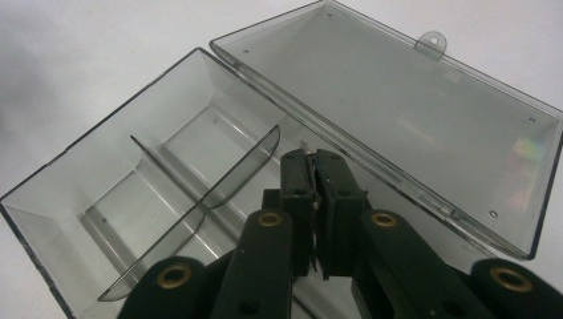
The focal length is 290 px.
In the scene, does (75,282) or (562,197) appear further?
(562,197)

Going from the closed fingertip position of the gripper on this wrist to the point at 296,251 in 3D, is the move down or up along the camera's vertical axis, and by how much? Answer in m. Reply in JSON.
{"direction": "down", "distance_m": 0.018}

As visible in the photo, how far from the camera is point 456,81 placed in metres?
0.194

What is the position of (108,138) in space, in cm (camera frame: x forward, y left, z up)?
(15.2, 9.1, 1.1)

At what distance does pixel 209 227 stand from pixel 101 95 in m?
0.134

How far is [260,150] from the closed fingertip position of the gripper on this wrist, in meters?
0.059

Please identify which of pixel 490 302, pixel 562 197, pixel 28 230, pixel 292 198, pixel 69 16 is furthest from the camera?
pixel 69 16

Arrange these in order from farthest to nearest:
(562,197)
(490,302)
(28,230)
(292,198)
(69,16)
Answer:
(69,16), (562,197), (28,230), (292,198), (490,302)

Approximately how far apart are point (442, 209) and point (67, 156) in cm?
17.2

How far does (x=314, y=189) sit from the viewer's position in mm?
88

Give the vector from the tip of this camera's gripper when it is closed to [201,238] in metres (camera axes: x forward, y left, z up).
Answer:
(0.047, 0.053, -0.035)

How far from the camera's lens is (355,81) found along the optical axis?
0.199 meters

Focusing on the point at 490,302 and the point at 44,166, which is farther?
the point at 44,166

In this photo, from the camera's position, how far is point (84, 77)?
0.218 m

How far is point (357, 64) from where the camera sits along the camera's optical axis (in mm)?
206

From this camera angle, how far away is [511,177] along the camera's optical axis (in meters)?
0.163

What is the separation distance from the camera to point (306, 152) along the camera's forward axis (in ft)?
0.402

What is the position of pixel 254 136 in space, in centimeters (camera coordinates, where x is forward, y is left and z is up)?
(18.6, 1.7, 1.5)

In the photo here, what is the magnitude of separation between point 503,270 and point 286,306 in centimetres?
4.5

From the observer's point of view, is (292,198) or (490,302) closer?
(490,302)

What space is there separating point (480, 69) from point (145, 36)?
0.253m

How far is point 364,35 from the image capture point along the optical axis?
0.217 metres

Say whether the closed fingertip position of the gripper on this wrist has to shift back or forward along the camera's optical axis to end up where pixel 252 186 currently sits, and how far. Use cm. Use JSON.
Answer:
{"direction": "forward", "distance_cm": 5.7}

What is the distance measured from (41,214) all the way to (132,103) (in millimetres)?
74

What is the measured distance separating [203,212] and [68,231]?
0.264 ft

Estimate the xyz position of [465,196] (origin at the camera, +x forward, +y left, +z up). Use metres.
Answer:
(0.161, -0.104, -0.020)

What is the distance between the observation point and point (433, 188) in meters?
0.164
